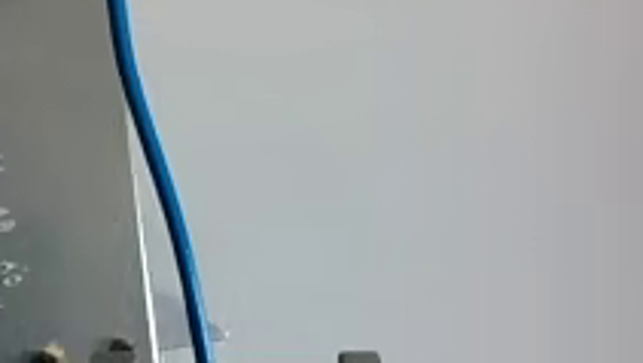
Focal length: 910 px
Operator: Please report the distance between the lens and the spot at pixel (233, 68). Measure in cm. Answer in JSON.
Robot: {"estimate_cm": 38}
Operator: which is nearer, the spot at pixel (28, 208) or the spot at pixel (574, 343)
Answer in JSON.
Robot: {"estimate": "spot at pixel (28, 208)"}
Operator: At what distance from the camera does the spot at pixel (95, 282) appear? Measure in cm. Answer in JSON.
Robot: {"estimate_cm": 34}
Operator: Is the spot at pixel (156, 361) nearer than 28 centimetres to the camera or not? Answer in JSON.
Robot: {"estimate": false}
